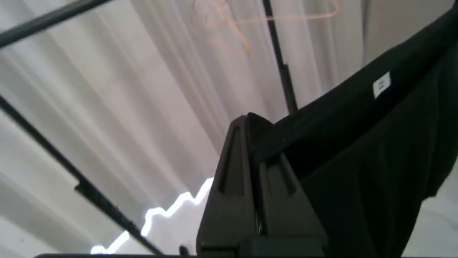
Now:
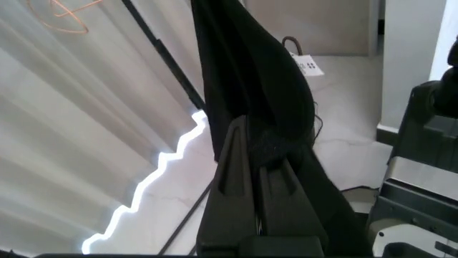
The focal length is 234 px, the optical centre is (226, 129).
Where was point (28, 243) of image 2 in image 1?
[112, 196]
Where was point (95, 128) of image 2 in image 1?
[191, 120]
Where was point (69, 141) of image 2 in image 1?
[168, 124]
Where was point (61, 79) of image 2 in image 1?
[181, 71]
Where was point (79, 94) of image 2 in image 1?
[189, 87]
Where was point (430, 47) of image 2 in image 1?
out of view
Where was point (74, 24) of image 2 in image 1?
[207, 28]
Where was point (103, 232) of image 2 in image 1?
[165, 210]
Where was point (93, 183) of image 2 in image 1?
[173, 165]
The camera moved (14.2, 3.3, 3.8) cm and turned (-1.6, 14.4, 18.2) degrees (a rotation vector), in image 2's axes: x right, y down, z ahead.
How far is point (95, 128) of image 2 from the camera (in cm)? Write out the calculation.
In image 1: (191, 120)
Lens distortion: small
Corrected for the turn = (191, 120) rotated by (1.6, -14.4, -18.2) degrees = (126, 135)
Parallax in x = 126 − 95 = 31 px
Pixels from centre = 126 − 226 = -100 px
Depth = (focal length × move right − pixels from centre × move ahead) / parallax = (234 × 14.2 − (-100) × 3.8) / 31 = (3322.8 − (-380)) / 31 = 3702.8 / 31 = 119.4 cm
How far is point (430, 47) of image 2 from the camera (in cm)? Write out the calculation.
In image 1: out of view, so can't triangulate
Depth by eye ≈ 62.0 cm
